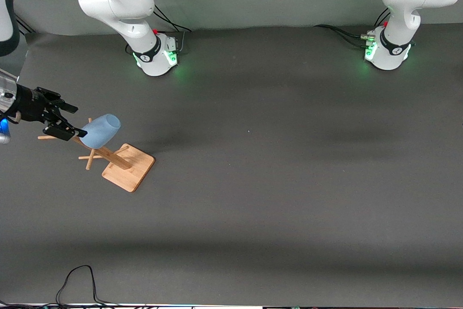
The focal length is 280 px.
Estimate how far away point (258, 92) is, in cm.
120.8
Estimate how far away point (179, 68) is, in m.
1.273
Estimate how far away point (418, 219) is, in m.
0.998
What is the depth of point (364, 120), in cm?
114.5
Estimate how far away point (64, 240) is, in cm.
103.1
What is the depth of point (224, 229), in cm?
101.8
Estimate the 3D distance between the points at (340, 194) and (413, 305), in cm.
42.0
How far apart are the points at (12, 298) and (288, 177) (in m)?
1.066
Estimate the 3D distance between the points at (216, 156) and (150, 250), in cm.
41.4
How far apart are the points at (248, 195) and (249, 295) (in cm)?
34.0
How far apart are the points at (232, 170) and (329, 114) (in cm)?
46.3
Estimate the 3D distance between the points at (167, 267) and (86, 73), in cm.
96.2
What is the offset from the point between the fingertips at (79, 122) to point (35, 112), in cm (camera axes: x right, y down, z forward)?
-1.2, -0.7, -13.3
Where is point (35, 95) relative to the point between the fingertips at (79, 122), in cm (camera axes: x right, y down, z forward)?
-1.2, -4.5, -13.1
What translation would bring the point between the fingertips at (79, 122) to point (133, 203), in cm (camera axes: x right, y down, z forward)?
0.8, 27.4, 29.8
